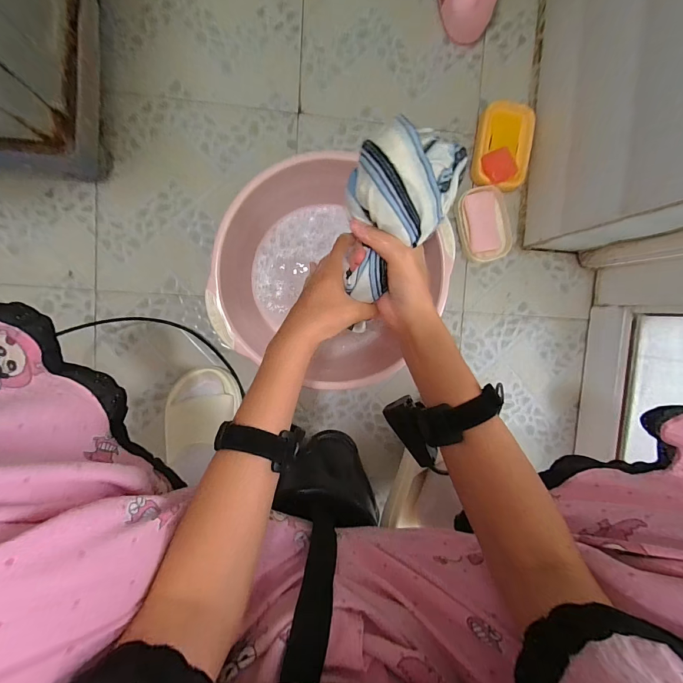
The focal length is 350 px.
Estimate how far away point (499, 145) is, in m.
0.55
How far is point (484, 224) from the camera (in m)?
0.57
